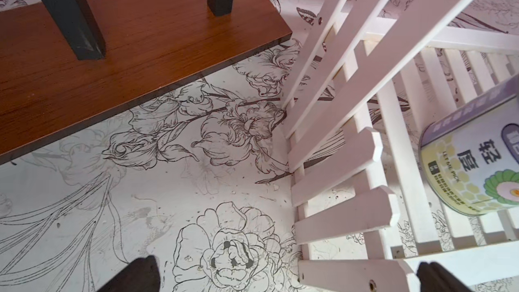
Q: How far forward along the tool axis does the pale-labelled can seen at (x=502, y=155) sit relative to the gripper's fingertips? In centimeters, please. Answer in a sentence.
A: The approach depth from the fingertips to the pale-labelled can seen at (x=502, y=155) is about 7.0 cm.
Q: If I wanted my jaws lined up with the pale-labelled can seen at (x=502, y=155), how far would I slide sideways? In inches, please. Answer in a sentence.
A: The side-to-side move that centers the gripper on the pale-labelled can seen at (x=502, y=155) is 4.8 in to the right.
